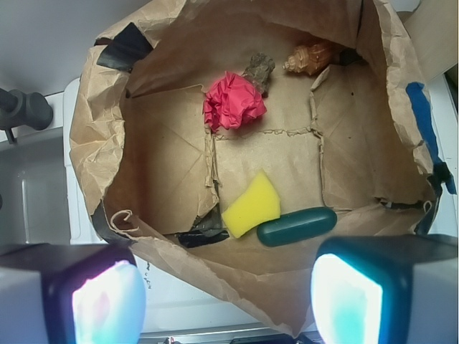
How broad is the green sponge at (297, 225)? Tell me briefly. The green sponge at (297, 225): about 2.6 centimeters.
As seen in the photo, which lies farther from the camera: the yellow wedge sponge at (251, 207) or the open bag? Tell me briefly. I think the yellow wedge sponge.
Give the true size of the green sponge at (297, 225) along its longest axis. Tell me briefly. I make the green sponge at (297, 225) about 7.4 centimeters.
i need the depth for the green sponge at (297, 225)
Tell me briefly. I'd estimate 21.3 centimeters.
